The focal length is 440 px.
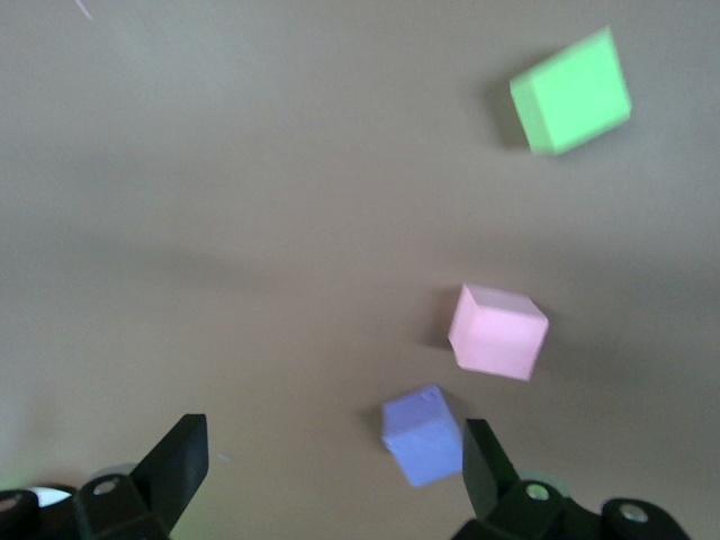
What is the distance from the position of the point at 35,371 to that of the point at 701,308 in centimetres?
69.8

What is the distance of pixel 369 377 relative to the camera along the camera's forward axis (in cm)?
45.9

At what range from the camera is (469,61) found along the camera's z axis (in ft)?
1.207

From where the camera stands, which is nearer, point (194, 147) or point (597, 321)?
point (194, 147)

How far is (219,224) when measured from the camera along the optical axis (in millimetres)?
420

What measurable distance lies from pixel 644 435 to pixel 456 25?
0.453 m

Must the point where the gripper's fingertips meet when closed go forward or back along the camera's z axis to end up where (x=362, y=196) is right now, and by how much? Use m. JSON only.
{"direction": "forward", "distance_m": 0.241}

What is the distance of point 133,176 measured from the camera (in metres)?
0.411

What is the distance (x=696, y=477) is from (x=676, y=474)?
22mm

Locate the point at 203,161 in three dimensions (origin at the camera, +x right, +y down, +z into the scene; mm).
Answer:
(-149, -105, 404)

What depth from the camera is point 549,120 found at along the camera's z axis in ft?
1.053

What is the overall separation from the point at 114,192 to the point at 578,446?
546 mm

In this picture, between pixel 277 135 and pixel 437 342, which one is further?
pixel 437 342

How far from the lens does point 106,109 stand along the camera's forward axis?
0.395 metres

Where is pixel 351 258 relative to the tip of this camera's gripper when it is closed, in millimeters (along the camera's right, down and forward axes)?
(-1, -78, 258)

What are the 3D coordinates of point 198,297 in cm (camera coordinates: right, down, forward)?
(-16.8, 2.3, 44.3)

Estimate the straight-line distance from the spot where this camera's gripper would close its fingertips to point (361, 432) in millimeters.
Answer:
333

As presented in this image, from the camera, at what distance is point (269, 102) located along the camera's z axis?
1.266 feet

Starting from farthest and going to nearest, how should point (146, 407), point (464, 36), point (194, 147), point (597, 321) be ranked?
1. point (146, 407)
2. point (597, 321)
3. point (194, 147)
4. point (464, 36)

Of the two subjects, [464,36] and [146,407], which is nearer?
[464,36]

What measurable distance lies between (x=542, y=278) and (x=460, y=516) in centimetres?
29.8

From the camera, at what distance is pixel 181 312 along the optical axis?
1.472ft

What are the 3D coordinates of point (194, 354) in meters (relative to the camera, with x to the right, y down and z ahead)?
(-0.180, 0.085, 0.462)

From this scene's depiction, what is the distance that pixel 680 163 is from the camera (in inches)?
15.05

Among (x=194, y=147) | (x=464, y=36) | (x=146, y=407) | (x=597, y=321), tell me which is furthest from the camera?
(x=146, y=407)

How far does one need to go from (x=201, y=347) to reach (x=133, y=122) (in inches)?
9.01

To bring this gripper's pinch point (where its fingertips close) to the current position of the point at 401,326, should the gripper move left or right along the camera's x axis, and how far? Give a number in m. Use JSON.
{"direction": "right", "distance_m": 0.048}
